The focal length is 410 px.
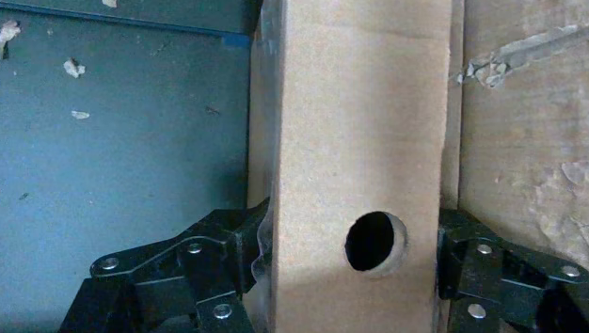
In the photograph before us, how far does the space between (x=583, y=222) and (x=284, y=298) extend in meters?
0.085

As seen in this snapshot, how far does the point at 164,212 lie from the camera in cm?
23.5

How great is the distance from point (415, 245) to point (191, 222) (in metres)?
0.154

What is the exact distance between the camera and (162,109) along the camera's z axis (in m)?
0.230

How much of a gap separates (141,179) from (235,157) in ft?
0.173

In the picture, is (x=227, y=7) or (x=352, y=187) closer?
(x=352, y=187)

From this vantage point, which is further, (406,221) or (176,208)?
(176,208)

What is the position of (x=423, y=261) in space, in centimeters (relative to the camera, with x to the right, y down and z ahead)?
(3.9, 2.8, 12.0)

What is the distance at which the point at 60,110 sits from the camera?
0.218 m

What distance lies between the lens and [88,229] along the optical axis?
0.226 m

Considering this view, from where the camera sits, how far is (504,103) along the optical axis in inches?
5.16

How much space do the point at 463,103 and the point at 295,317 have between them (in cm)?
9.5

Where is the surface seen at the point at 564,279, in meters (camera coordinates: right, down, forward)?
(0.068, 0.029, 0.098)

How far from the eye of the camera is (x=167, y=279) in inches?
4.15

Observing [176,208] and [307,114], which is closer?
[307,114]

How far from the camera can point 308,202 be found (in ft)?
0.371

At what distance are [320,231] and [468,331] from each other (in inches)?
1.81

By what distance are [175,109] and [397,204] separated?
154 mm

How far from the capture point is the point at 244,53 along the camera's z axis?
238 mm

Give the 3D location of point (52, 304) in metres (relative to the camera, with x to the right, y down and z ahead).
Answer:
(-0.130, 0.074, 0.225)

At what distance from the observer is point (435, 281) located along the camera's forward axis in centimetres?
12.1
